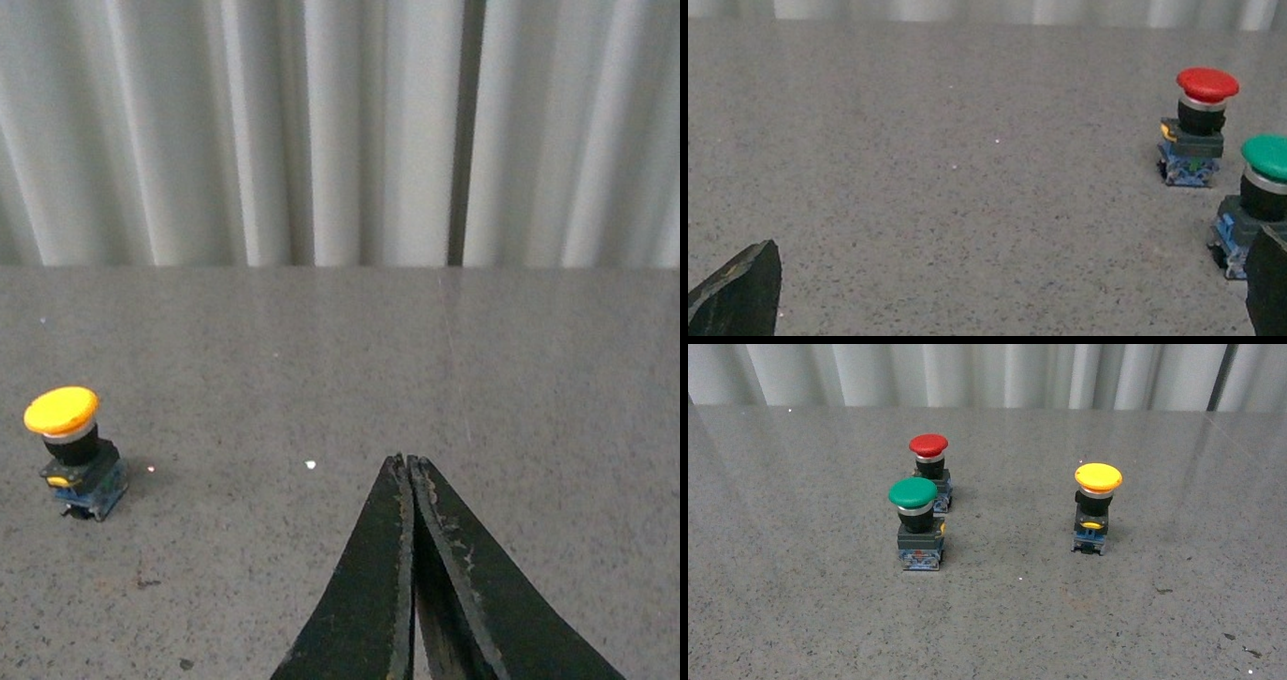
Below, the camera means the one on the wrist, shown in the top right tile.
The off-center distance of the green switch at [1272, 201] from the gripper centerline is 15.4 centimeters right.
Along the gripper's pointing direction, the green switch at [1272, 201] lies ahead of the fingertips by 15.2 centimeters.
